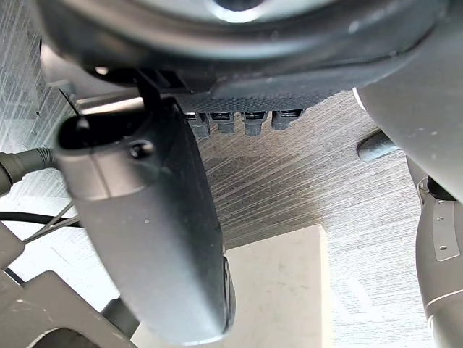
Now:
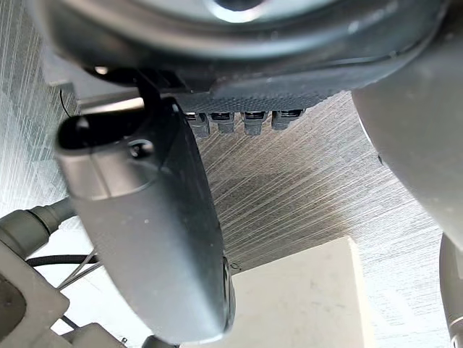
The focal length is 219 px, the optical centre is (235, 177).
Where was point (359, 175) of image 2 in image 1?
[336, 165]
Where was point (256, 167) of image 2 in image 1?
[239, 149]
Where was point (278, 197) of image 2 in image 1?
[258, 181]
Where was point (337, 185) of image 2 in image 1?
[315, 174]
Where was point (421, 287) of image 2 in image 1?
[381, 279]
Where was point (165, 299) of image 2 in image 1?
moved
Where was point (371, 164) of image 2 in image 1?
[349, 155]
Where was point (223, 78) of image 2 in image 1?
on the gripper
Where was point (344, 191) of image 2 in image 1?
[321, 180]
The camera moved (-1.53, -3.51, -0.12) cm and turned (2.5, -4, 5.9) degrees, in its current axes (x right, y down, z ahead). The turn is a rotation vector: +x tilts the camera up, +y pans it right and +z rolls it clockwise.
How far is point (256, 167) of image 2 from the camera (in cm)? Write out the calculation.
Match in image 1: (239, 149)
Lens distortion: small
Without the rotation = (239, 149) rotated by (-2.5, 4, -5.9) degrees = (252, 158)
Parallax in y = 158 - 167 = -9 px, too small to triangulate
Estimated depth ~ 77.7 cm
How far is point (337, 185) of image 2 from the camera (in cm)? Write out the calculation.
Match in image 1: (315, 174)
Lens distortion: small
Without the rotation = (315, 174) rotated by (-2.5, 4, -5.9) degrees = (332, 174)
Parallax in y = 174 - 185 = -11 px
Pixels from centre = 174 - 177 = -3 px
Depth = (focal length * move down - pixels from centre * move ahead) / parallax = (219 * (-3.51) - (-3) * (-0.12)) / (-11) = (-768.69 - 0.36) / (-11) = -769.05 / (-11) = 69.9 cm
